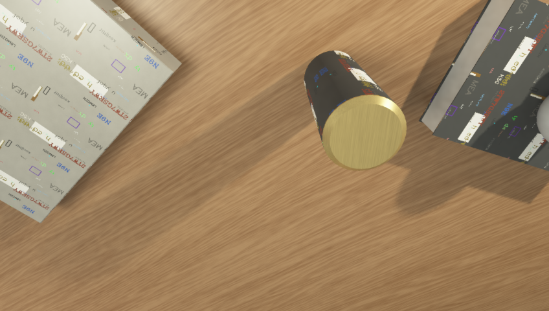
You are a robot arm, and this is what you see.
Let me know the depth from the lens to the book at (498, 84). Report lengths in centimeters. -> 29.2cm.
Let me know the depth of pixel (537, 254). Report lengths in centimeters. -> 44.5cm.
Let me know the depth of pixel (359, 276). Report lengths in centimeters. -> 46.1cm.
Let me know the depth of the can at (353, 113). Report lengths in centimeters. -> 19.6cm.
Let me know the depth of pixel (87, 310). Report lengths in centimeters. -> 48.7cm.
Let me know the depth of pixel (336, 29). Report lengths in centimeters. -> 30.0cm.
